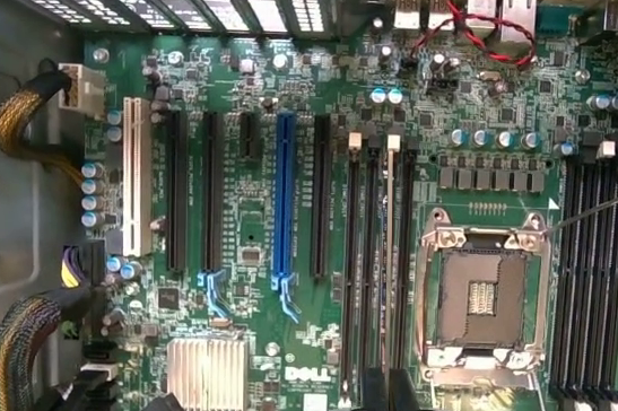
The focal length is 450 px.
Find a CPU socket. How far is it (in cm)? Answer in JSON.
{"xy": [484, 297], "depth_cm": 25.9}
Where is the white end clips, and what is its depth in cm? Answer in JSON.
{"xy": [391, 145], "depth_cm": 23.4}
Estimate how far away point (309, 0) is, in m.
0.194
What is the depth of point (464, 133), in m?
0.245
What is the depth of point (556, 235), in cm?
25.7
